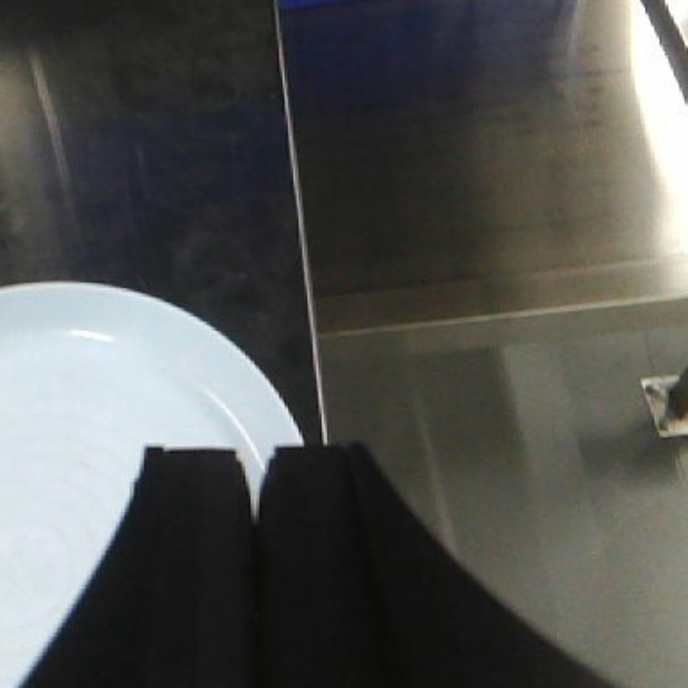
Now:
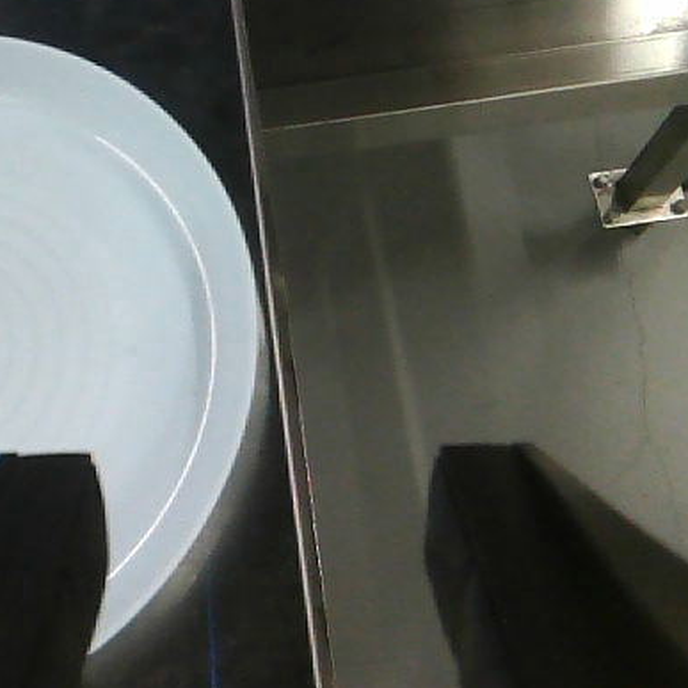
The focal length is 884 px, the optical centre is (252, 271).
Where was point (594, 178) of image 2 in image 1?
[646, 385]
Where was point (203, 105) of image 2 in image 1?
[276, 346]
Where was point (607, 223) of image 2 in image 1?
[662, 430]
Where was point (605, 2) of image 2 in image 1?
[645, 224]
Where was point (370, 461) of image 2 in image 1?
hidden
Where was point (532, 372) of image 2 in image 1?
[595, 588]
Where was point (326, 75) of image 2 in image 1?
[378, 285]
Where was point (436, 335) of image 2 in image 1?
[492, 542]
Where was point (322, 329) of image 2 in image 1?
hidden
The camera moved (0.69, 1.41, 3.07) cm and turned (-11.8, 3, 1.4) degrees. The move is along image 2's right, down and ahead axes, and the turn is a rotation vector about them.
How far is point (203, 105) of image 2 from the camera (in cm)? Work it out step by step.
Match in image 1: (276, 346)
Lens distortion: small
Without the rotation = (276, 346) rotated by (11.8, -3, -1.4) degrees = (229, 163)
Disparity in y = 163 − 105 = 58 px
Pixels from centre = 163 − 271 = -108 px
Depth = (focal length × move down − pixels from centre × move ahead) ÷ disparity = (884 × 1.41 − (-108) × 3.07) ÷ 58 = (1246.44 − (-331.56)) ÷ 58 = 1578 ÷ 58 = 27.2 cm
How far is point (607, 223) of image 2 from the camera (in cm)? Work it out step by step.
Match in image 1: (662, 430)
Lens distortion: small
Without the rotation = (662, 430) rotated by (11.8, -3, -1.4) degrees = (603, 236)
Disparity in y = 236 − 223 = 13 px
Pixels from centre = 236 − 271 = -35 px
Depth = (focal length × move down − pixels from centre × move ahead) ÷ disparity = (884 × 1.41 − (-35) × 3.07) ÷ 13 = (1246.44 − (-107.45)) ÷ 13 = 1353.89 ÷ 13 = 104.1 cm
